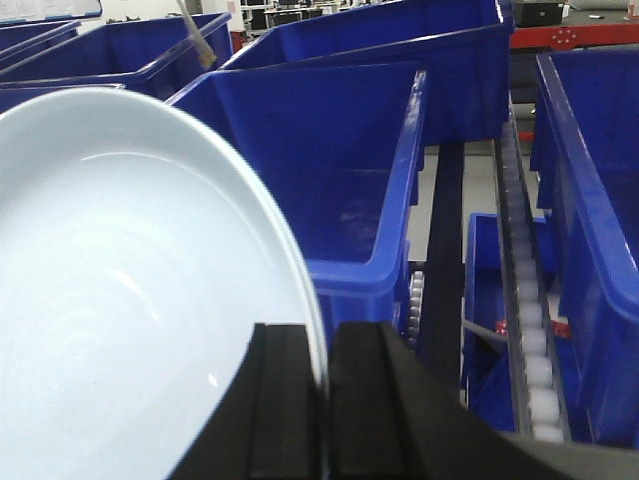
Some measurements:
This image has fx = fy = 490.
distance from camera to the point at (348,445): 3 inches
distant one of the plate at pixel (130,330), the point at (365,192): The point at (365,192)
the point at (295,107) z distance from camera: 31 inches
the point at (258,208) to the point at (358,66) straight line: 25 inches
